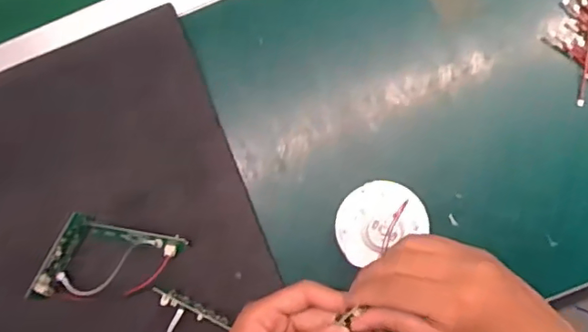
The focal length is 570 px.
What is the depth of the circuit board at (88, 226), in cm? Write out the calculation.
Edges: (25, 297), (188, 241)
True span ≈ 14.6 cm
Span in pixels = √((188 - 25)² + (297 - 241)²) = 172 px
Distance from the camera = focal length × true span / span in pixels = 570 × 14.6 / 172 = 48.4 cm
